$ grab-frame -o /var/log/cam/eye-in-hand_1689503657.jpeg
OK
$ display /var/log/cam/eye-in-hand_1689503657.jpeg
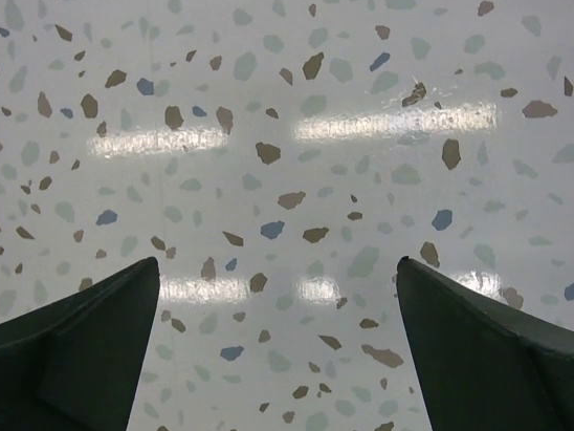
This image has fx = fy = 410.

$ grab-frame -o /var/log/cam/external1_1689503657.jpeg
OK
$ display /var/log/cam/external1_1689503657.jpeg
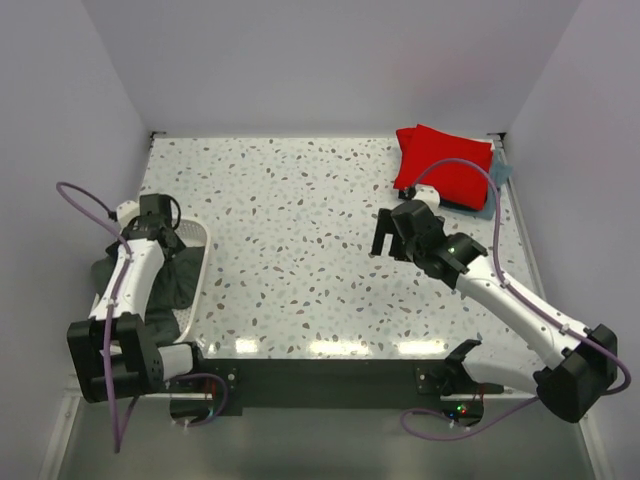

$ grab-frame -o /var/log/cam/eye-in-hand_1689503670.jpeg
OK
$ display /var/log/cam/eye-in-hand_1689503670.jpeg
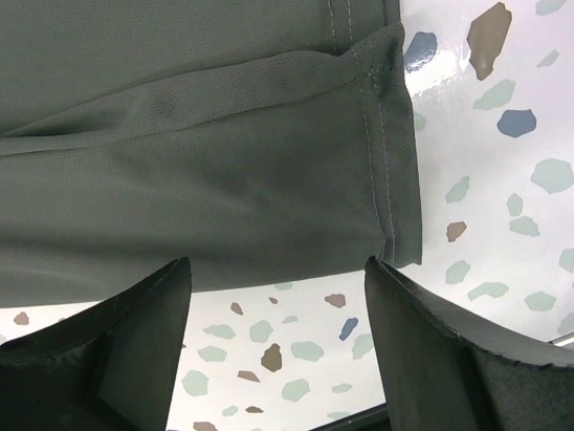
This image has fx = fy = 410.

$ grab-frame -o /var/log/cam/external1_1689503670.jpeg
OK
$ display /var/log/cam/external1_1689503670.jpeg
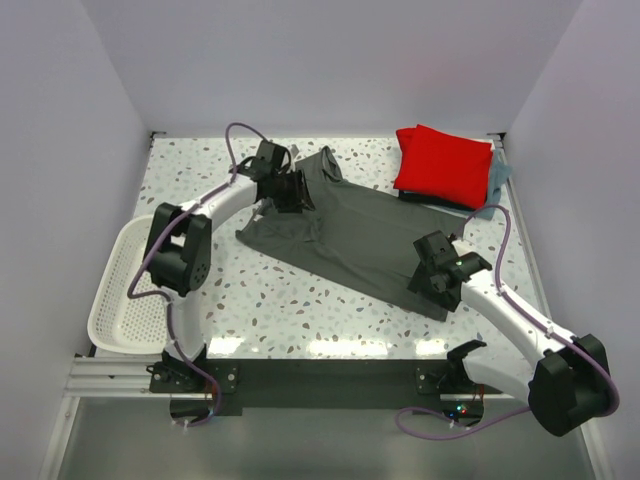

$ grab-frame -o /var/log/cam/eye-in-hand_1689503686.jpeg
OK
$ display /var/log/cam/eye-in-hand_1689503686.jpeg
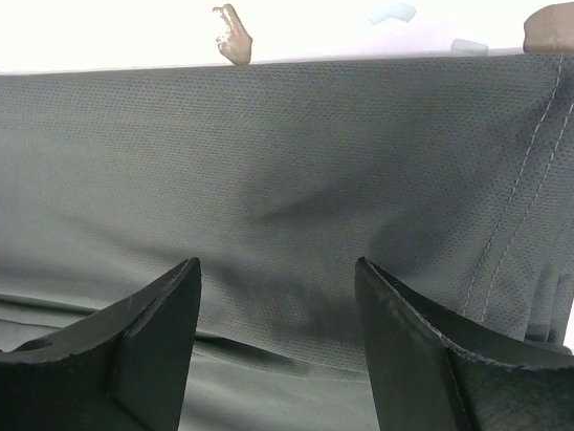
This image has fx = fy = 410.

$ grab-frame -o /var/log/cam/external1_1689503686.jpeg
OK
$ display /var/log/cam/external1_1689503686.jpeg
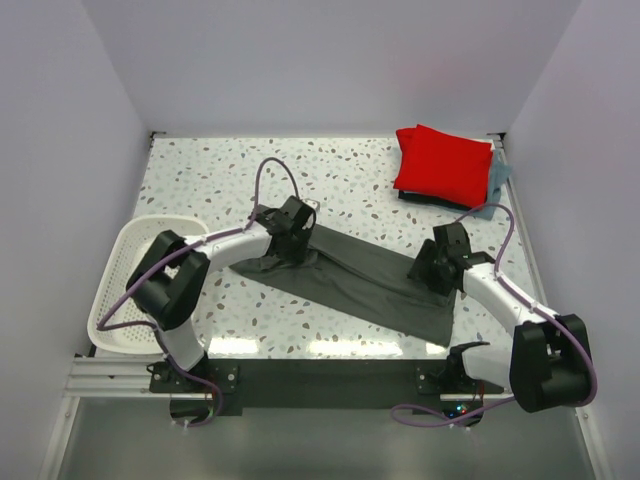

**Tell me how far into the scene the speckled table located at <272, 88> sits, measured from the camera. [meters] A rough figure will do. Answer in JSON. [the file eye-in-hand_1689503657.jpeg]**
{"value_m": 0.30}

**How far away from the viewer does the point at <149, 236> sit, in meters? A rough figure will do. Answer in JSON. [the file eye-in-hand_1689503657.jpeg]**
{"value_m": 0.32}

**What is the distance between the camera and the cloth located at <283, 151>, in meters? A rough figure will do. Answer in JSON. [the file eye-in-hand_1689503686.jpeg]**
{"value_m": 0.15}

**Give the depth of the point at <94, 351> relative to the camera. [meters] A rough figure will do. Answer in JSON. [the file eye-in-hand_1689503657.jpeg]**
{"value_m": 0.10}

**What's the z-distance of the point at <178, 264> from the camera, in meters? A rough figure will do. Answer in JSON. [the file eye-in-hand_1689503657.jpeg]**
{"value_m": 0.32}

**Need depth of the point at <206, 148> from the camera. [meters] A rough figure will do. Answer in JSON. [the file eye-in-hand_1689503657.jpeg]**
{"value_m": 0.31}

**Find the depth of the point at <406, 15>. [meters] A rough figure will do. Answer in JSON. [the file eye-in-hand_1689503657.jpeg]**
{"value_m": 0.28}

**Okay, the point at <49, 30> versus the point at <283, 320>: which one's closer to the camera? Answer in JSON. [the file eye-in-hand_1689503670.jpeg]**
{"value": "point at <49, 30>"}

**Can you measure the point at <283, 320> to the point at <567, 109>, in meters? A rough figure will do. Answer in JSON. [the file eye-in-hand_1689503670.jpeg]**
{"value_m": 0.16}

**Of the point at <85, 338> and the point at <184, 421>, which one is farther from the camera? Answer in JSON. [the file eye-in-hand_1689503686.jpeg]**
{"value": "point at <184, 421>"}

